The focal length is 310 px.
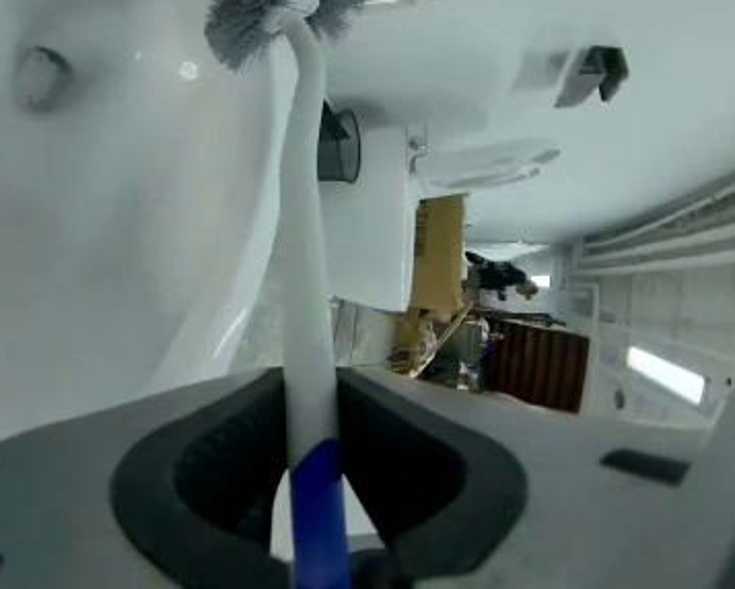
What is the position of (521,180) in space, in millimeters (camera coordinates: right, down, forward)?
(620, -416, 1134)

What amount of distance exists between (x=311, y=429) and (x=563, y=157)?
188.4 cm

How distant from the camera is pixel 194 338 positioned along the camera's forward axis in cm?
22.9

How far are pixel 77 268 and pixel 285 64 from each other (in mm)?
299

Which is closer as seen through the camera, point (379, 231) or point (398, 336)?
point (379, 231)

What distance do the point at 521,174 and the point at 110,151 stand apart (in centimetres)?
120.3

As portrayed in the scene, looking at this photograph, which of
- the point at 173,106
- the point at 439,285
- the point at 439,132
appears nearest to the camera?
the point at 173,106

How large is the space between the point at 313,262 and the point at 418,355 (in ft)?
5.439

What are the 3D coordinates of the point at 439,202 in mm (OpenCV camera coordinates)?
(395, -474, 1618)

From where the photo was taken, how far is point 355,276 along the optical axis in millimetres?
1130

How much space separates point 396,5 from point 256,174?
254mm

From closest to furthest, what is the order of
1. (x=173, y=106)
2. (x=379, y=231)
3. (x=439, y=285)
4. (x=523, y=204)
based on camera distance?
(x=173, y=106) < (x=379, y=231) < (x=439, y=285) < (x=523, y=204)

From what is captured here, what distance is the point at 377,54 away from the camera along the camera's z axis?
78.1 cm

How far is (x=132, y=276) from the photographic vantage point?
0.246 metres

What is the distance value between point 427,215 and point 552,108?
80.3 centimetres

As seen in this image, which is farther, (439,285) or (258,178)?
(439,285)

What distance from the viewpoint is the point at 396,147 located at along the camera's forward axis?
3.178ft

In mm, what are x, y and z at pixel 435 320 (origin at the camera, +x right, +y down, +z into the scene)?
(374, 146, 1773)

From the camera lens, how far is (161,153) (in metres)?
0.261

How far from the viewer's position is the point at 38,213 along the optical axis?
183 mm

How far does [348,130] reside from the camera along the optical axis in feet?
3.103

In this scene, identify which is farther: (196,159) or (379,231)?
(379,231)

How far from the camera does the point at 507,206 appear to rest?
2498 mm
